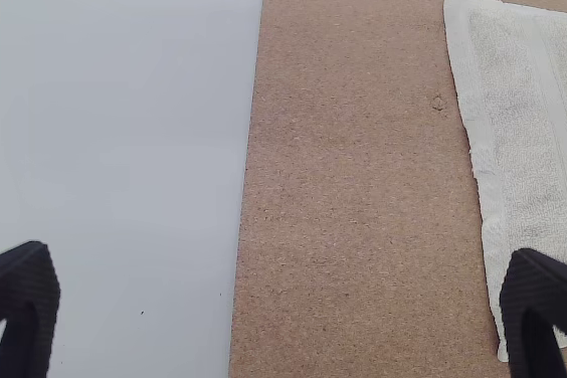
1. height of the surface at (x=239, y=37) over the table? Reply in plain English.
The surface at (x=239, y=37) is 0 in above the table.
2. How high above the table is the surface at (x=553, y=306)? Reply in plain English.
Measured up from the table, the surface at (x=553, y=306) is at 8 in.
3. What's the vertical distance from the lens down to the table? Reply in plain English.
The lens's height over the table is 11 in.
